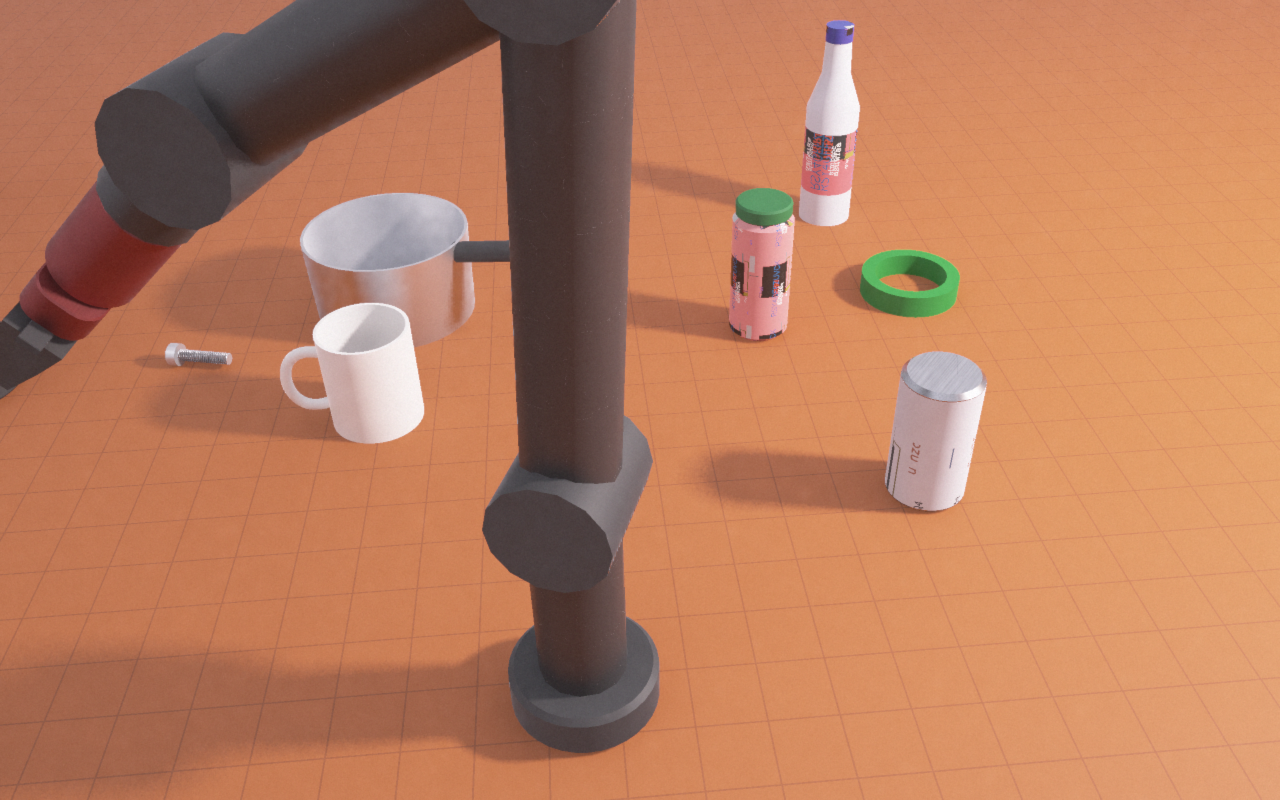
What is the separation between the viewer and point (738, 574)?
33.94 inches

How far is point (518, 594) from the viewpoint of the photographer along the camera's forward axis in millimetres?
850

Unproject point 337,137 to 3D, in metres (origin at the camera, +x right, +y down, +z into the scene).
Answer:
(-0.429, -0.373, 1.558)

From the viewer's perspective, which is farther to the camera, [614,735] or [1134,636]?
[1134,636]

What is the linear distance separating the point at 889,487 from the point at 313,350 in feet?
1.696

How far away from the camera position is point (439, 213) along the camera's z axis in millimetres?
1195

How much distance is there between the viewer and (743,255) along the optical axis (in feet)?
3.495

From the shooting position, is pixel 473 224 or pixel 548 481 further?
pixel 473 224

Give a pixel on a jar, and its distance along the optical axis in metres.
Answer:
[761,263], 1.062 metres

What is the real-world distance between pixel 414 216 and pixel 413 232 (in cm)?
2.0

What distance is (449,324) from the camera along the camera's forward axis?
1.139 metres

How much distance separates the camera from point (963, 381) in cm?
85.5

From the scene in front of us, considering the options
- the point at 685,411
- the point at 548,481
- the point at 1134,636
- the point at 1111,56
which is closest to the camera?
the point at 548,481

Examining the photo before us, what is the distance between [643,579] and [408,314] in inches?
15.98

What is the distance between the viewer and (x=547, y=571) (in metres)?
0.642

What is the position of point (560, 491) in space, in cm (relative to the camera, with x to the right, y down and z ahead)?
(-4.4, 5.1, 60.6)

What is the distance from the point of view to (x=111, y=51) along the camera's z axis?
73.49 inches

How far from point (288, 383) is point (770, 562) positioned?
45.9cm
